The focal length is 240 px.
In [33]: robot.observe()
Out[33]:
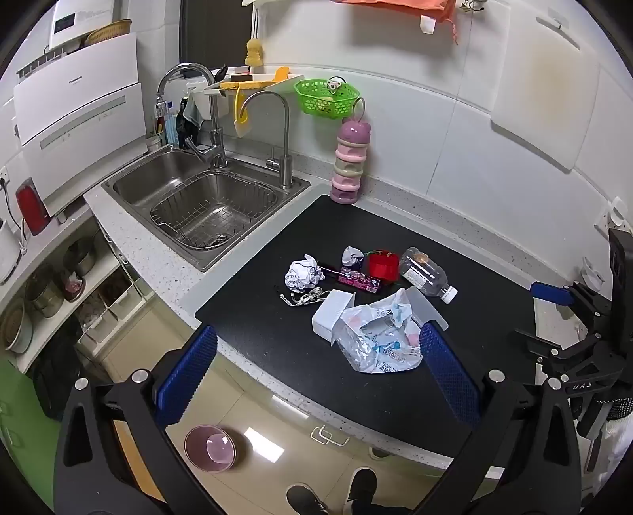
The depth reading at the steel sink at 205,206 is 751 mm.
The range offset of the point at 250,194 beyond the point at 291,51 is 209 mm.
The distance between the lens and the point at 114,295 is 1017 mm.
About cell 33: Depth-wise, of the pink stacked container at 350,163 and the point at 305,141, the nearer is the pink stacked container at 350,163.
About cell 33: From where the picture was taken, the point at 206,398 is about 936 mm away.
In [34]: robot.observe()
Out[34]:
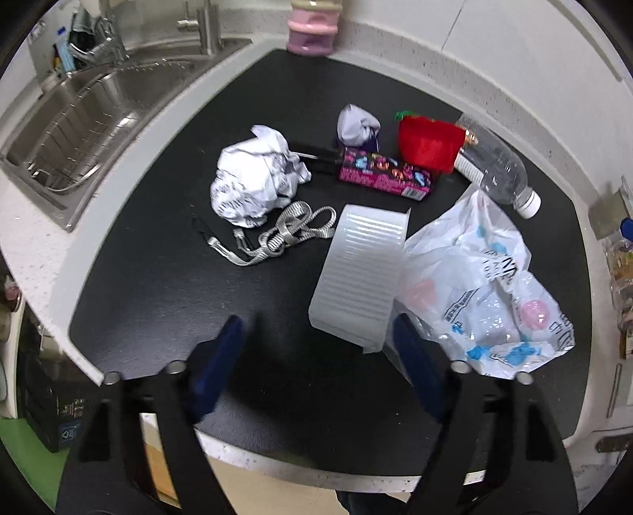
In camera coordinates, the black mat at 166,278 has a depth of 144 mm.
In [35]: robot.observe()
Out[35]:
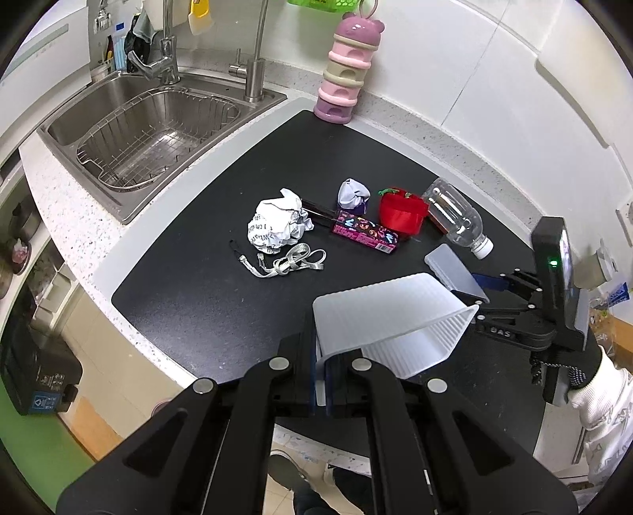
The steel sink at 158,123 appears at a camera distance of 455 mm.
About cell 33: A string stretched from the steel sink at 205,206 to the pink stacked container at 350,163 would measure 504 mm.
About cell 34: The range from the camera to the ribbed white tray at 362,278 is 115 mm.
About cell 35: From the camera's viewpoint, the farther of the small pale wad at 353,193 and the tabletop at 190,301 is the small pale wad.
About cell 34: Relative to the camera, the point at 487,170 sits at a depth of 190 mm.
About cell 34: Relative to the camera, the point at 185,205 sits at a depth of 165 mm.
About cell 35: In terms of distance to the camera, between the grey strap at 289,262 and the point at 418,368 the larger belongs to the grey strap at 289,262.
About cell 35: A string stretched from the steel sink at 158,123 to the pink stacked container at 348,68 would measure 476 mm.
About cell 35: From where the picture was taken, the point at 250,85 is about 378 mm away.
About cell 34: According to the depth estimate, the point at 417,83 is 289 mm from the camera.
